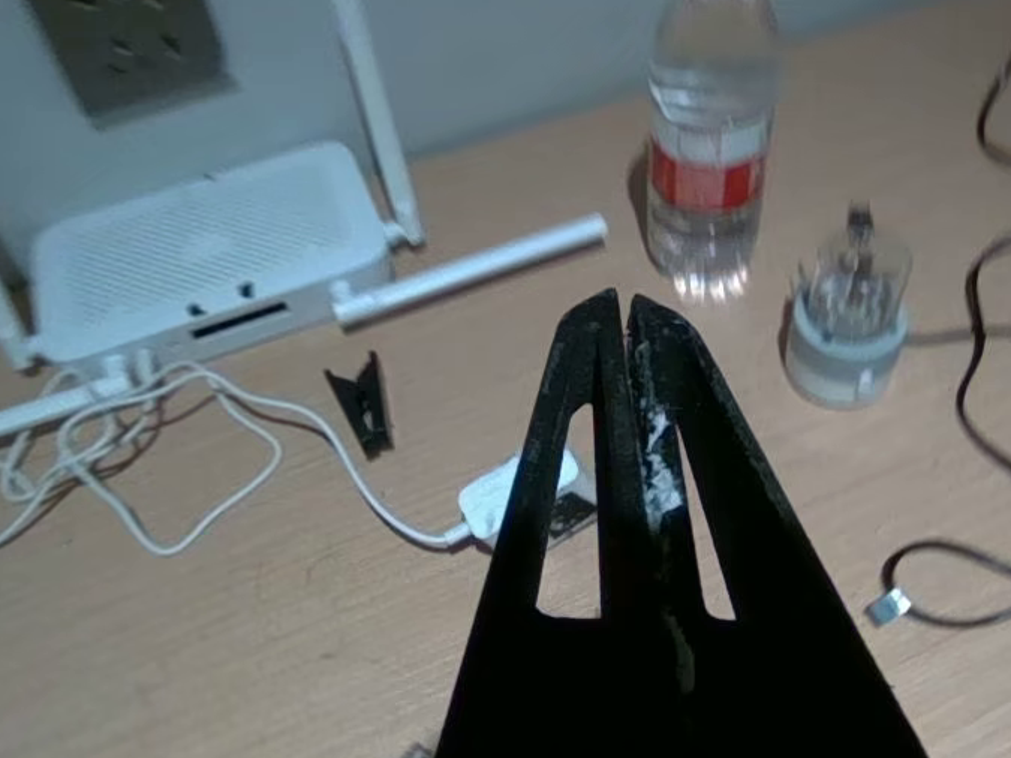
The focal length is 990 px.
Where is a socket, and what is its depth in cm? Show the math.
Pixel: (116, 0)
Endpoints: (51, 50), (203, 1)
Apparent size = sqrt((203 - 51)^2 + (50 - 1)^2) = 160 px
True size: about 8.5 cm
Distance = focal length * true size / apparent size = 990 * 8.5 / 160 = 52.6 cm
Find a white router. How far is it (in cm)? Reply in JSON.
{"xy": [235, 259], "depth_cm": 57.3}
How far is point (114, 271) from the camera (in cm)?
57.7
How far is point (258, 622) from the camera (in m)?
0.465
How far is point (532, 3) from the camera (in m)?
0.608
